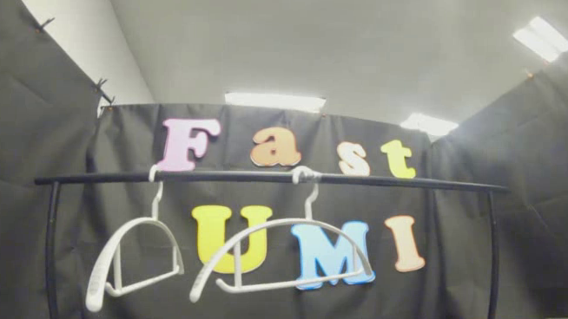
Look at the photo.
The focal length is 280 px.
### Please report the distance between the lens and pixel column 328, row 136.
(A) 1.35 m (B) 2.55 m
(A)

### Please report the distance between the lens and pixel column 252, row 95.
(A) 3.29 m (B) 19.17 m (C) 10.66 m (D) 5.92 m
(A)

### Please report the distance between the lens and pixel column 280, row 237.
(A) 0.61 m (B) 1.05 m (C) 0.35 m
(B)

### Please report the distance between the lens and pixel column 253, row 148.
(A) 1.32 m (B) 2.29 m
(A)

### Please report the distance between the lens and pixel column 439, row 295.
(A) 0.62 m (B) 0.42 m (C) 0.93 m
(C)

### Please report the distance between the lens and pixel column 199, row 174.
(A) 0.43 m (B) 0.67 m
(A)

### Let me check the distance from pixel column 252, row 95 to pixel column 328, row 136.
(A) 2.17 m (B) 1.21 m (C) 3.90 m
(A)

